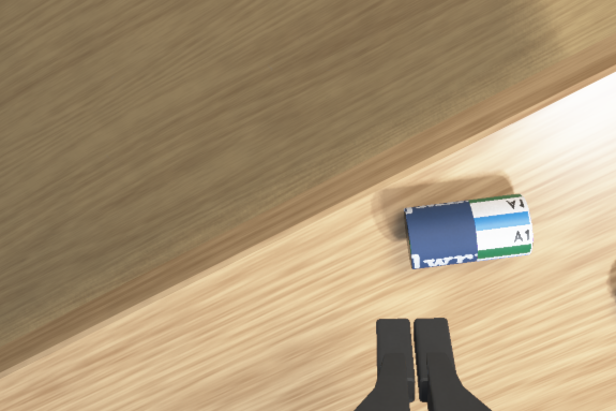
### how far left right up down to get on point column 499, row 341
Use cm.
The move is 5.4 cm right and 10.2 cm down.

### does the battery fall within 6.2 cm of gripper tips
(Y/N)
N.

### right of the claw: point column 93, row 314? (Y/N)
N.

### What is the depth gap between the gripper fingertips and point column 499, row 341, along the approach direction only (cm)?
10.9 cm from the fingertips.

